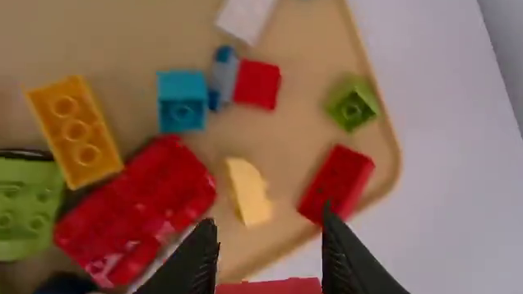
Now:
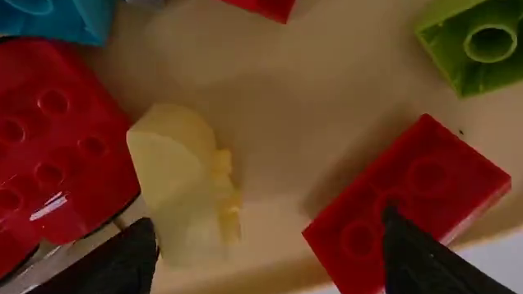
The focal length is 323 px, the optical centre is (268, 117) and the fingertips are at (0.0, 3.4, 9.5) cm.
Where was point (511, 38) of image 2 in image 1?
[357, 109]
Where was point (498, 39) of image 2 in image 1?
[353, 110]
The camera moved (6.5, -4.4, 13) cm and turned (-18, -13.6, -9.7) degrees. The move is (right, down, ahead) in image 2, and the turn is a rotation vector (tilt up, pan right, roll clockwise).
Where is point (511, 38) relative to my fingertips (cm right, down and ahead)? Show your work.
Match in image 1: (357, 109)
Lens distortion: small
With the camera's turn undone = (357, 109) rotated by (18, 13.6, 9.7) degrees = (465, 22)
Shift in x = 465 - 511 = -46 px
Pixels from centre = 465 - 268 = 197 px
Depth = (focal length * move right - pixels from centre * move ahead) / shift = (323 * 6.5 - 197 * 13) / (-46) = (2099.5 - 2561) / (-46) = -461.5 / (-46) = 10.0 cm
Right of the camera = (x - centre x) * depth / focal length = (511 - 268) * 10.0 / 323 = 7.5 cm
Down from the camera = (y - centre y) * depth / focal length = (38 - 117) * 10.0 / 323 = -2.4 cm
From the fingertips = (right, down, depth) - fingertips = (7.5, -2.4, 10.0) - (0.0, 3.4, 9.5) = (7.5, -5.8, 0.5) cm
Between the fingers? no
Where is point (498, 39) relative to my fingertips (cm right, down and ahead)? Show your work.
Match in image 1: (353, 110)
Lens distortion: small
With the camera's turn undone = (353, 110) rotated by (18, 13.6, 9.7) degrees = (459, 23)
Shift in x = 459 - 498 = -39 px
Pixels from centre = 459 - 268 = 191 px
Depth = (focal length * move right - pixels from centre * move ahead) / shift = (323 * 6.5 - 191 * 13) / (-39) = (2099.5 - 2483) / (-39) = -383.5 / (-39) = 9.8 cm
Right of the camera: about 7.1 cm
Down from the camera: about -2.4 cm
From the fingertips = (right, down, depth) - fingertips = (7.1, -2.4, 9.8) - (0.0, 3.4, 9.5) = (7.1, -5.8, 0.3) cm
Between the fingers? no
